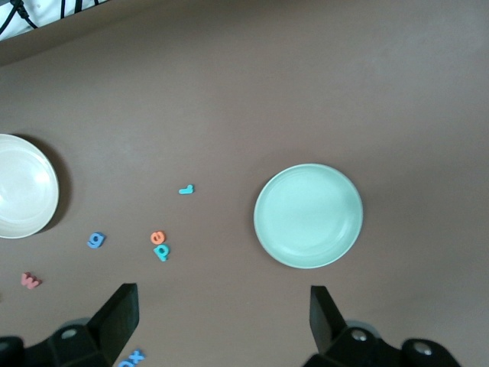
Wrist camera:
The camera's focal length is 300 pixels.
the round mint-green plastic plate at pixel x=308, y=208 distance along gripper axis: 39.6 centimetres.
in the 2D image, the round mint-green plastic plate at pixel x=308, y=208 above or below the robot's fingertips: Above.
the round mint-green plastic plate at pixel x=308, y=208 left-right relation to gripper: Right.
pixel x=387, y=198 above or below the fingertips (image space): Above.
